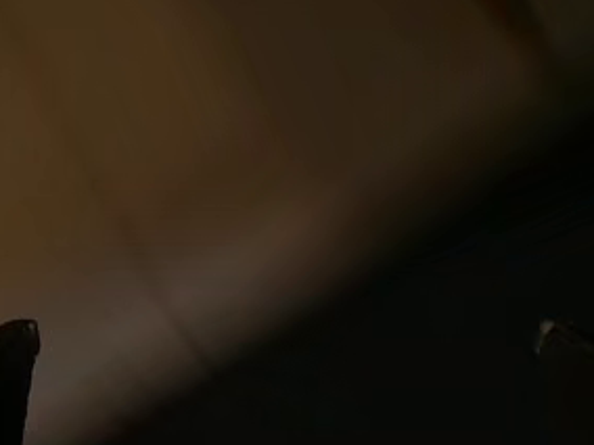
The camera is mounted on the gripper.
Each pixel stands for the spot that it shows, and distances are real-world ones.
Q1. how far apart point 191,335 and point 436,138
Reply in plain English.
A1. The distance is about 305 millimeters.

Q2. How far back from the lens is point 252,178? Reply in plain English.
A2. I'd estimate 825 millimeters.

Q3. What's the length of the vector from point 245,53 to point 120,268? Reply in plain English.
A3. Looks like 251 millimeters.

Q4. More than 2000 millimeters between the camera and point 245,53?
A4. Nope

Q5. From this vantage point, how far off is point 120,268? Reply in plain English.
A5. 845 millimeters.

Q6. Is the camera more than 500 millimeters away from point 436,138?
A6. Yep

Q7. Could you work out the distance between point 252,178 and point 337,113? Reply in plain English.
A7. 104 millimeters

